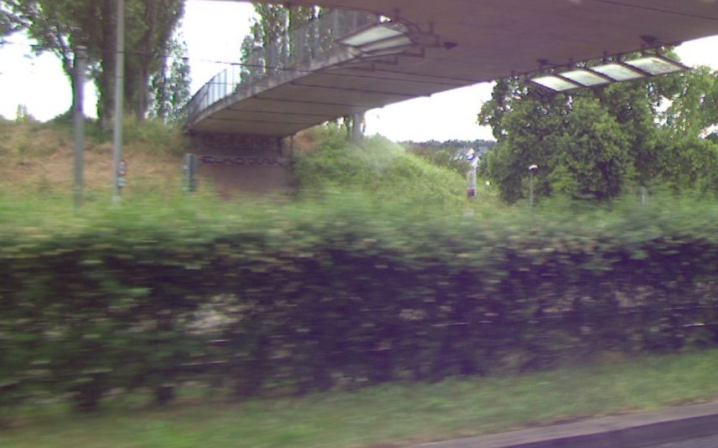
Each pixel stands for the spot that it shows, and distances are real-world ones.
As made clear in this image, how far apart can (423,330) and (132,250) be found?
2.40 metres

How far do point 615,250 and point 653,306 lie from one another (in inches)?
29.5

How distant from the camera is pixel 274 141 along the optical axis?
45523 mm

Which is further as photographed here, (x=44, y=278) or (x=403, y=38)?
(x=403, y=38)

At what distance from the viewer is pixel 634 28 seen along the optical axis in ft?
55.9

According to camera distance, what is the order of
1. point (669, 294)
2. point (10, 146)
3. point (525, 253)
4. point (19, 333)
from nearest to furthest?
1. point (19, 333)
2. point (525, 253)
3. point (669, 294)
4. point (10, 146)

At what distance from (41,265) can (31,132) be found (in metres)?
39.1

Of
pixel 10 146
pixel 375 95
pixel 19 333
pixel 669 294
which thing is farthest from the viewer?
pixel 10 146

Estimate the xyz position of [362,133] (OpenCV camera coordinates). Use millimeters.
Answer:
(358, -5170, 49663)

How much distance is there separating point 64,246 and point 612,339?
15.5 feet

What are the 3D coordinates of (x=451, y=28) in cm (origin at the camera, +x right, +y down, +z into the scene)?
(203, -414, 1795)

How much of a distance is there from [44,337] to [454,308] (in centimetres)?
323

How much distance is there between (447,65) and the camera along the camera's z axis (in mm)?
22876

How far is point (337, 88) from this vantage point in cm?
2821

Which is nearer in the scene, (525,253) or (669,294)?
(525,253)

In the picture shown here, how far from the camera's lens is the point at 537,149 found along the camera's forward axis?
164 feet

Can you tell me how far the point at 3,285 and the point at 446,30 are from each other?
13586mm

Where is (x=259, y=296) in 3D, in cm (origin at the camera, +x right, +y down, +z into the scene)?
(-75, 54, 674)

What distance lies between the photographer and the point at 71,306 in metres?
6.15

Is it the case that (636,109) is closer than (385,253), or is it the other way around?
(385,253)

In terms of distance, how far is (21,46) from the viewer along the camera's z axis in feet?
142

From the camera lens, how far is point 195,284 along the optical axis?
6209mm

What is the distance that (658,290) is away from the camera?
7.98 m
